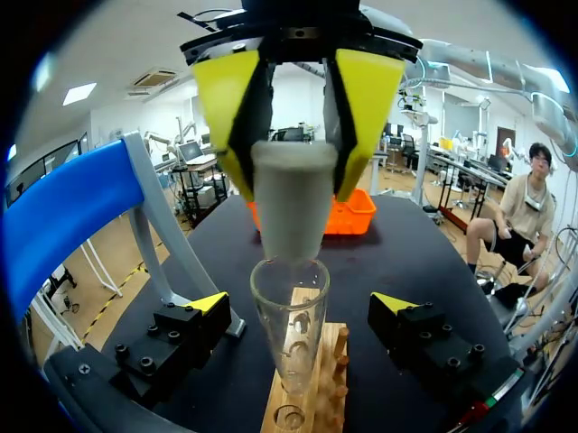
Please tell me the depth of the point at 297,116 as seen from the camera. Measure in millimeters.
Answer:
4359 millimeters
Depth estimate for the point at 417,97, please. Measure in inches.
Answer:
59.2 inches
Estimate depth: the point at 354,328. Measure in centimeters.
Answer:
23.5 centimeters
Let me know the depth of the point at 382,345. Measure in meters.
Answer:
0.203 meters
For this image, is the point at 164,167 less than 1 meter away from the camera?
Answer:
No
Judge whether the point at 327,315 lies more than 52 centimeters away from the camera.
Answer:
No
